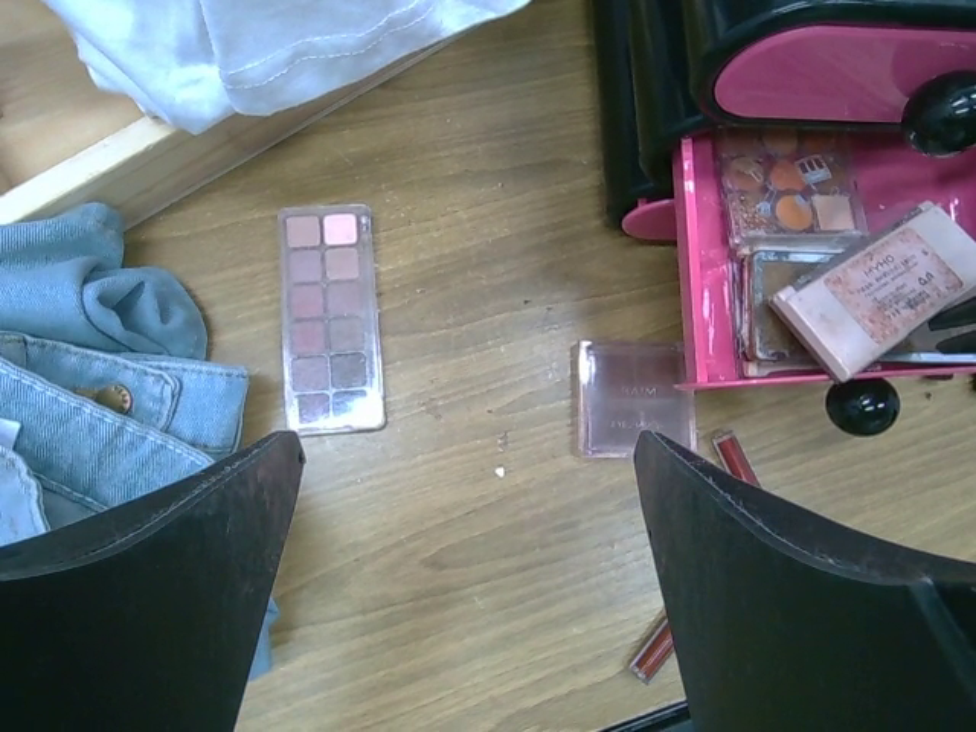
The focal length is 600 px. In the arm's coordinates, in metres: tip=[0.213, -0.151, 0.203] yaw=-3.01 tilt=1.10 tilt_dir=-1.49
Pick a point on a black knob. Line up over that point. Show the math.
Black knob: at (862, 404)
Where the gripper would land: (443, 480)
Error right in the picture ≈ 0.189 m
Error up in the picture ≈ 0.032 m
Picture right, in the arm's axes = (cos(yaw), sin(yaw)) = (cos(-3.01), sin(-3.01)) = (-0.991, -0.131)
Picture up, in the arm's axes = (-sin(yaw), cos(yaw)) = (0.131, -0.991)
Move = error right × picture right + error up × picture up = 0.189 × (-0.991, -0.131) + 0.032 × (0.131, -0.991) = (-0.183, -0.056) m
Goal = tip + move = (0.213, -0.151) + (-0.183, -0.056) = (0.030, -0.207) m
Distance to move = √((-0.183)² + (-0.056)²) = 0.191 m
Lined up before moving (within 0.02 m)? 0.191 ≥ 0.02, so no
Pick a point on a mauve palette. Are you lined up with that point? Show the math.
Mauve palette: at (330, 313)
Where the gripper would land: (443, 480)
Error right in the picture ≈ -0.066 m
Error up in the picture ≈ 0.093 m
Picture right, in the arm's axes = (cos(yaw), sin(yaw)) = (cos(-3.01), sin(-3.01)) = (-0.991, -0.131)
Picture up, in the arm's axes = (-sin(yaw), cos(yaw)) = (0.131, -0.991)
Move = error right × picture right + error up × picture up = -0.066 × (-0.991, -0.131) + 0.093 × (0.131, -0.991) = (0.078, -0.084) m
Goal = tip + move = (0.213, -0.151) + (0.078, -0.084) = (0.291, -0.235) m
Distance to move = √(0.078² + (-0.084)²) = 0.115 m
Lined up (within 0.02 m)? 0.115 ≥ 0.02, so no
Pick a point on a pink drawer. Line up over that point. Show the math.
Pink drawer: at (900, 179)
Where the gripper would land: (443, 480)
Error right in the picture ≈ 0.231 m
Error up in the picture ≈ 0.151 m
Picture right, in the arm's axes = (cos(yaw), sin(yaw)) = (cos(-3.01), sin(-3.01)) = (-0.991, -0.131)
Picture up, in the arm's axes = (-sin(yaw), cos(yaw)) = (0.131, -0.991)
Move = error right × picture right + error up × picture up = 0.231 × (-0.991, -0.131) + 0.151 × (0.131, -0.991) = (-0.209, -0.180) m
Goal = tip + move = (0.213, -0.151) + (-0.209, -0.180) = (0.004, -0.331) m
Distance to move = √((-0.209)² + (-0.180)²) = 0.276 m
Lined up before moving (within 0.02 m)? 0.276 ≥ 0.02, so no
